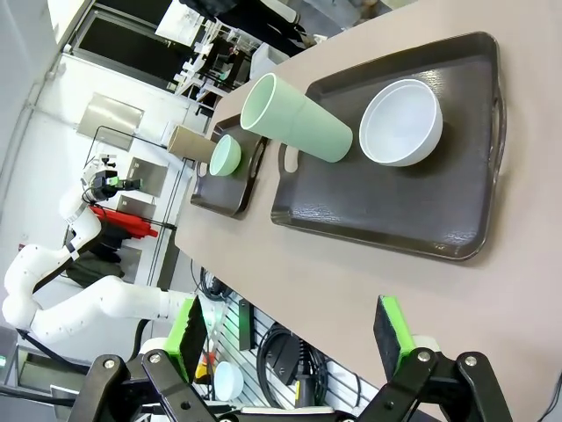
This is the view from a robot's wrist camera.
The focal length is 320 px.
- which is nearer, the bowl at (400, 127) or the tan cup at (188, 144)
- The bowl.
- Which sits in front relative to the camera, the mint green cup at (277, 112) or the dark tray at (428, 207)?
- The dark tray.
